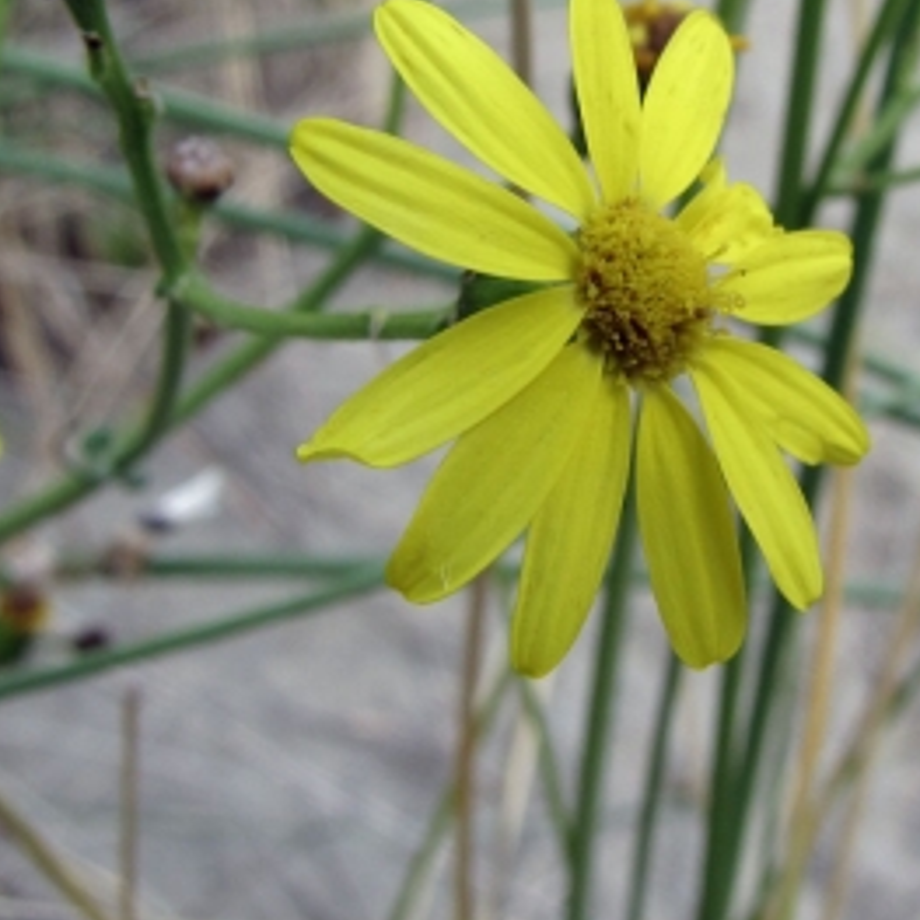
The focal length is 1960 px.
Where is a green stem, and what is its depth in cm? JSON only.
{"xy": [306, 316], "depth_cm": 11.0}
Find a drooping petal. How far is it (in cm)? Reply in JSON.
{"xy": [575, 529], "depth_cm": 9.9}
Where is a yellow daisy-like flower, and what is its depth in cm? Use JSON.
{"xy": [592, 334], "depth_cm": 10.4}
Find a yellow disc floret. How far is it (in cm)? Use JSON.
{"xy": [641, 292], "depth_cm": 10.3}
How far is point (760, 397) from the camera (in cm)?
10.5
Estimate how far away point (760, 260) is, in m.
0.104
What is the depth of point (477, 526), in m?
0.097
